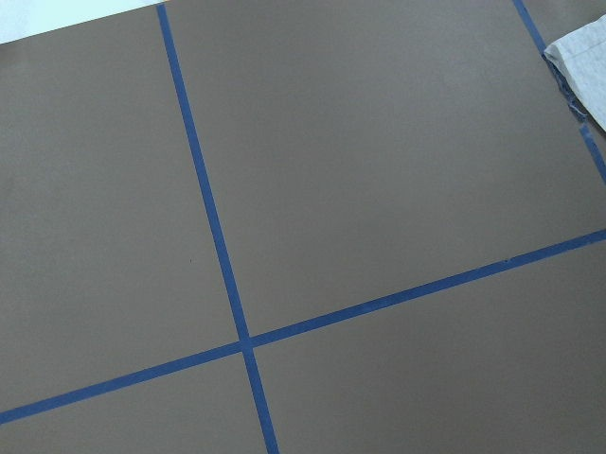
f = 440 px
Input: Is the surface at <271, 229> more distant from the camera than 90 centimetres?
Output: No.
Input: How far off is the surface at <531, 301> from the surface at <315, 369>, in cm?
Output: 21.8 centimetres.
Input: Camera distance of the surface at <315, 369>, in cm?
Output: 41.1 centimetres.
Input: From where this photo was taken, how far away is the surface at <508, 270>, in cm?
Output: 43.2 centimetres.
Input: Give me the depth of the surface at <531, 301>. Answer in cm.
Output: 42.5 centimetres.
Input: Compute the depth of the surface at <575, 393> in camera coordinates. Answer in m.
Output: 0.403 metres.
